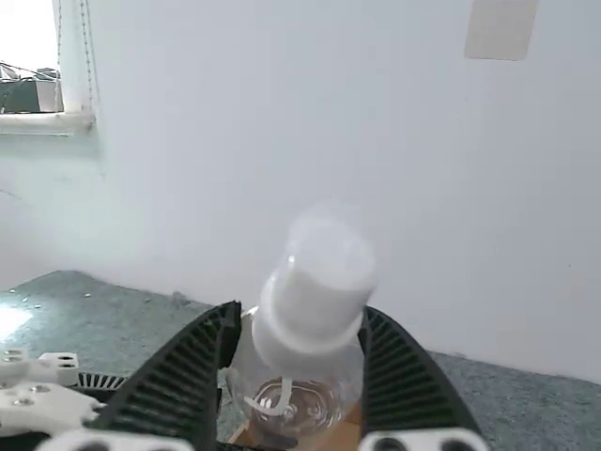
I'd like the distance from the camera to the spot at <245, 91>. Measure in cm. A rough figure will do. 56
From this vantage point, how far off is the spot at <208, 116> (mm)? 588
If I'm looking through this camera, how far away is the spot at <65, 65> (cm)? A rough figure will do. 66
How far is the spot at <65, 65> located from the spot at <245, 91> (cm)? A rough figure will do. 32
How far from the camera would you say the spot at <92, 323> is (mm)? 612
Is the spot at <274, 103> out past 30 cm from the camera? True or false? true
